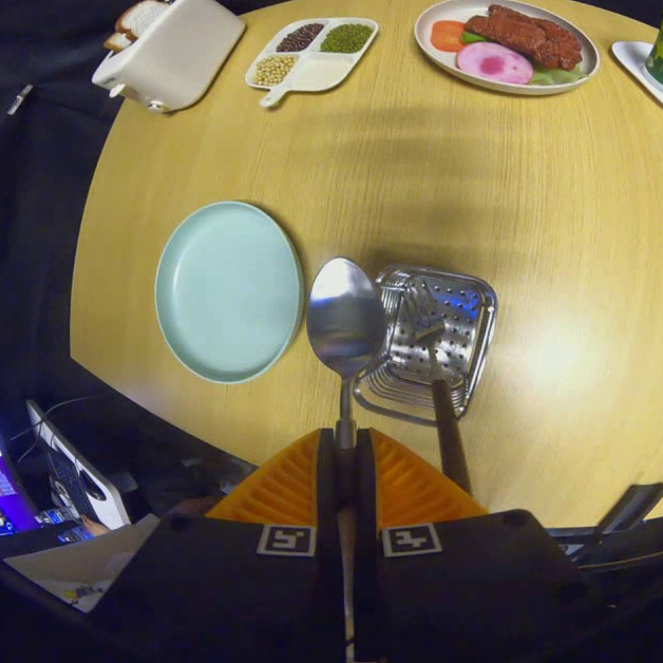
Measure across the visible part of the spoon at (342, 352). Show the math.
True size ≈ 2.9 cm
Edges: (320, 359), (383, 342)
Apparent size = √((383 - 320)² + (359 - 342)²) = 65 px
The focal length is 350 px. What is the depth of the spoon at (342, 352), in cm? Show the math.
Depth = focal length · true size / apparent size = 350 · 2.9 / 65 = 15.6 cm
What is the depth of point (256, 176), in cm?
35.7
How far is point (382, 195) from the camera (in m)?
0.31
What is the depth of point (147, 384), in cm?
42.4
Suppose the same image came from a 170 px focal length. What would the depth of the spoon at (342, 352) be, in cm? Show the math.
Depth = focal length · true size / apparent size = 170 · 2.9 / 65 = 7.6 cm
